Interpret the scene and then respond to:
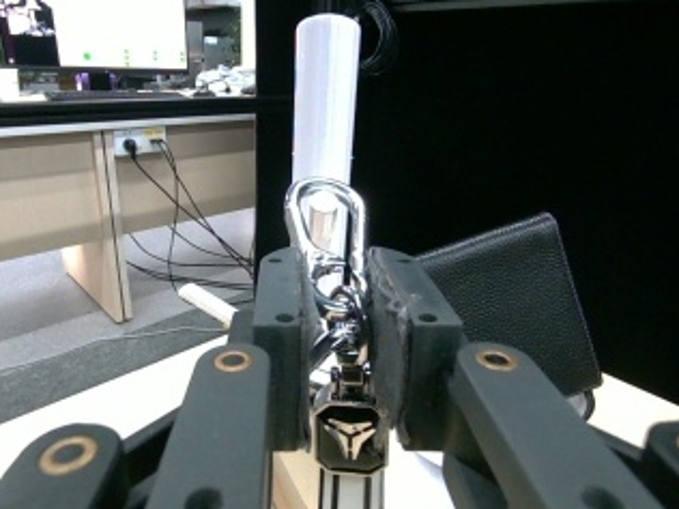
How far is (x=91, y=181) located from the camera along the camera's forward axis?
1.379 m

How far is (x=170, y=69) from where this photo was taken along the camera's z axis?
1747mm

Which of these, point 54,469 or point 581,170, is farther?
point 581,170

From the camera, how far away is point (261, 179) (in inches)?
52.31

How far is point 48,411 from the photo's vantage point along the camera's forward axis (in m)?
0.329

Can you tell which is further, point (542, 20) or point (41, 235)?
point (41, 235)

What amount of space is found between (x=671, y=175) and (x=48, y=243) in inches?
61.02

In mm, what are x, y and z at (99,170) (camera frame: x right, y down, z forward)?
(-739, -259, 1375)

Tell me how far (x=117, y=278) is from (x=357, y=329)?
1.647 meters

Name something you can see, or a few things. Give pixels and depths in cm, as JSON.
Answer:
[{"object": "silver key clip", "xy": [325, 226], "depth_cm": 12.4}, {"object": "black fob", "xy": [344, 437], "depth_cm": 9.0}]

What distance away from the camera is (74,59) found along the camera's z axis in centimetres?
152.5

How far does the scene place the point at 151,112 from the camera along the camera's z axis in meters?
0.986

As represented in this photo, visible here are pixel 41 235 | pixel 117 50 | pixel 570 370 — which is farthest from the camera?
pixel 117 50

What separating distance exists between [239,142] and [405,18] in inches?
30.91

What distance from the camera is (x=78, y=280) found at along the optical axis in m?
1.825

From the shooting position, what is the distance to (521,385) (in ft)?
0.221

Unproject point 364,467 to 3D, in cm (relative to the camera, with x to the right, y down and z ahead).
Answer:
(0.5, 4.1, 9.1)

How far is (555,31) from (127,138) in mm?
1177
